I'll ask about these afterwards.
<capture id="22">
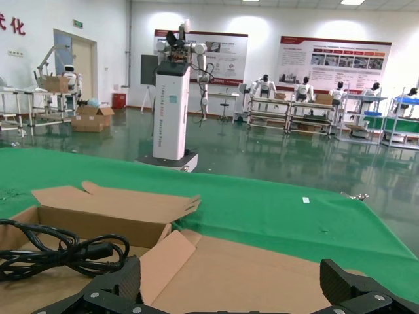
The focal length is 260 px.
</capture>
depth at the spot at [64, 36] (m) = 5.44
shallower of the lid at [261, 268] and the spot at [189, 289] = spot at [189, 289]
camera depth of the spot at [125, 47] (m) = 6.96
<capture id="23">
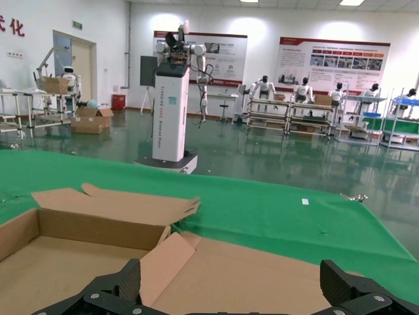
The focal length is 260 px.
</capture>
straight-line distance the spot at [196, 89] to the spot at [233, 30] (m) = 1.77
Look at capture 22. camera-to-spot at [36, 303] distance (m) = 0.32
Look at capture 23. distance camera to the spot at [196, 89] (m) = 6.46
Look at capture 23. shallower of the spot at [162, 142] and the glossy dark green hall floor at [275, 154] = spot at [162, 142]
